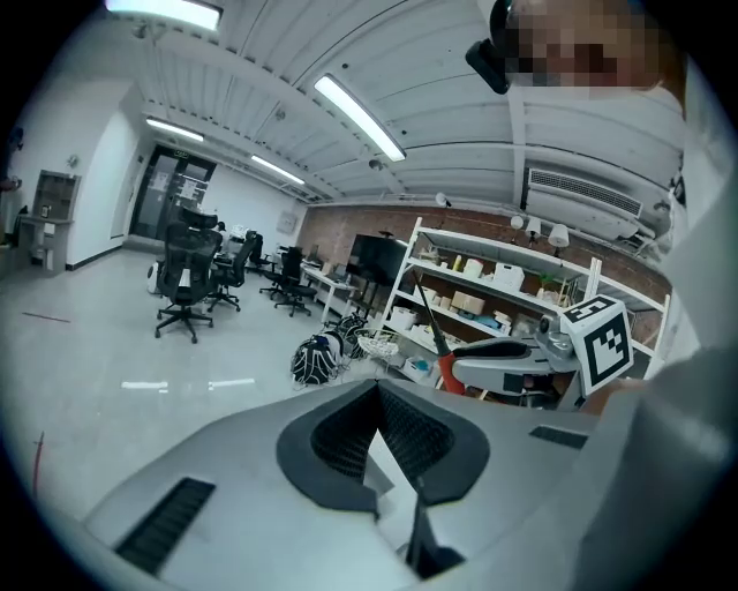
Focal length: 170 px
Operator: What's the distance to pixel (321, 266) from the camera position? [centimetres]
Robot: It's about 391.9 centimetres away.
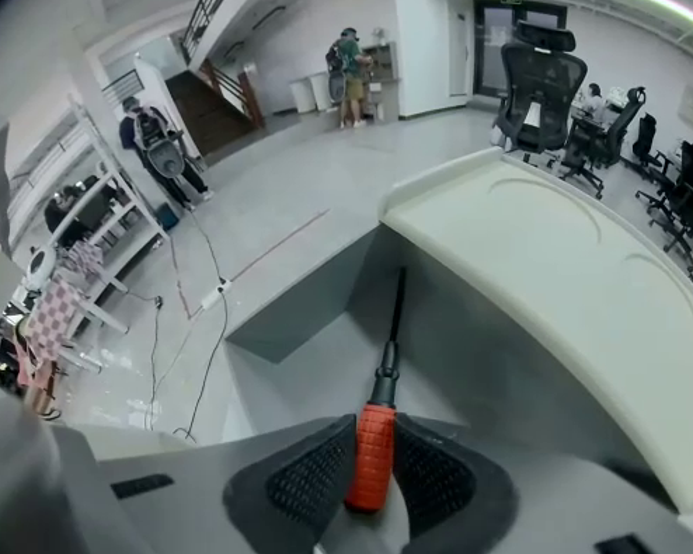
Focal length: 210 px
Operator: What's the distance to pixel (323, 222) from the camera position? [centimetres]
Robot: It's about 140.9 centimetres away.
